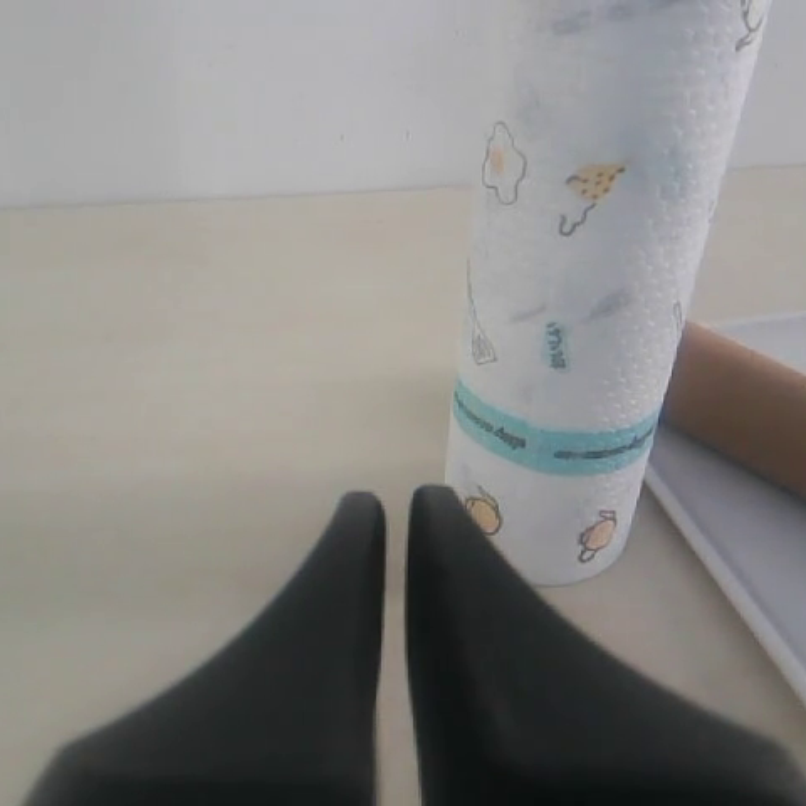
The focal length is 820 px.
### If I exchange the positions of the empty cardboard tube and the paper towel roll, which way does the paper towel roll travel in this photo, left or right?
right

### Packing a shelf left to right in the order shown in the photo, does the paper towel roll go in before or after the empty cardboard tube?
before

